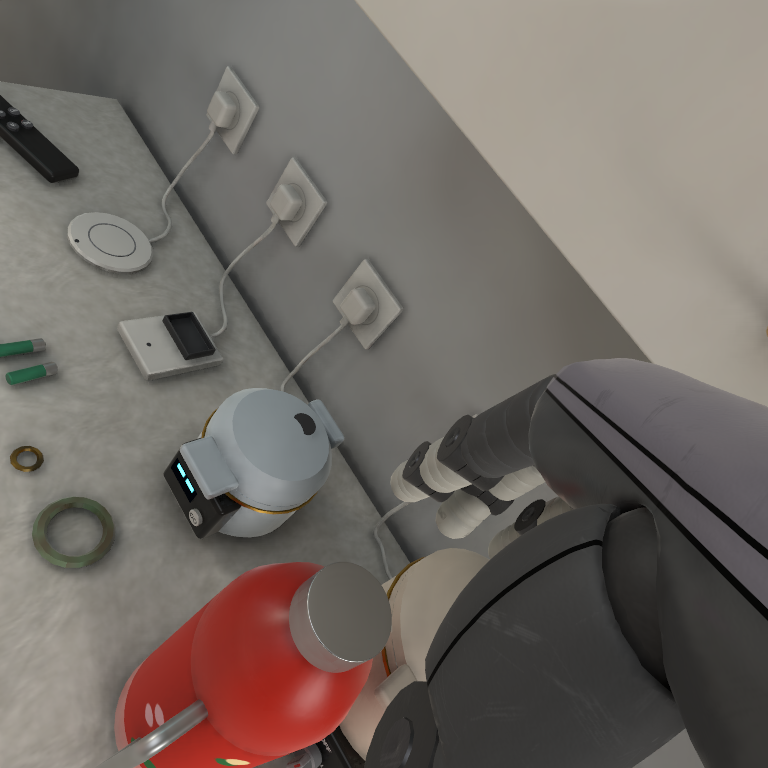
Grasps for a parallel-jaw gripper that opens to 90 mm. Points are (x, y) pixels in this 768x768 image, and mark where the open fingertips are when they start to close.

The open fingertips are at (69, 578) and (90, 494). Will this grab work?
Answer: Yes

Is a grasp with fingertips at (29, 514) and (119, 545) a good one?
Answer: Yes

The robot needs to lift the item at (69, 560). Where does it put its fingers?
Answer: [[27, 515], [118, 550]]

